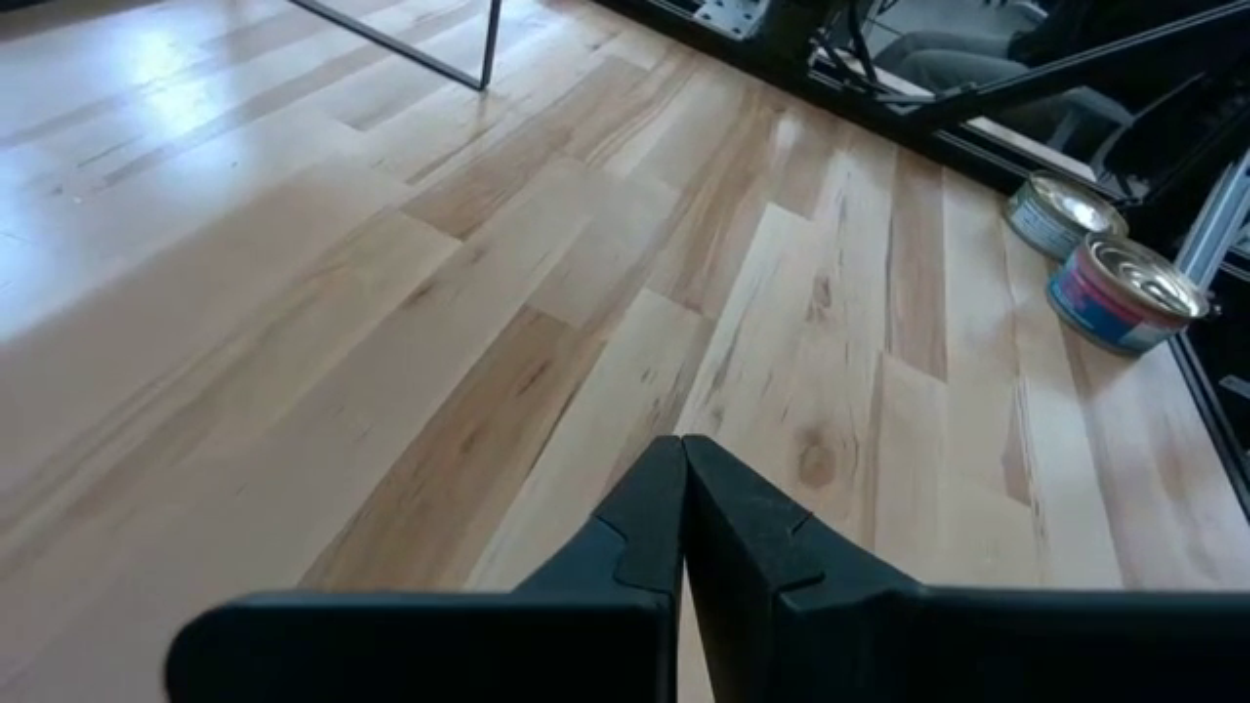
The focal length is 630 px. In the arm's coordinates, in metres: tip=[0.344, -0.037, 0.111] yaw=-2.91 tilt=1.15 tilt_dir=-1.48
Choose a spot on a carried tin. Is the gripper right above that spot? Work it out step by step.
Carried tin: at (1122, 293)
Where the gripper would land: (545, 688)
Gap right in the image ≈ 0.352 m
Gap up in the image ≈ 0.257 m
Image right, in the arm's axes = (cos(yaw), sin(yaw)) = (cos(-2.91), sin(-2.91)) = (-0.973, -0.230)
Image up, in the arm's axes = (-sin(yaw), cos(yaw)) = (0.230, -0.973)
Move = gap right * image right + gap up * image up = 0.352 * (-0.973, -0.230) + 0.257 * (0.230, -0.973) = (-0.283, -0.331) m
New position = tip + move = (0.344, -0.037) + (-0.283, -0.331) = (0.061, -0.368) m
Distance to move = sqrt((-0.283)^2 + (-0.331)^2) = 0.435 m
Lined up (within 0.02 m)? 0.435 >= 0.02, so no
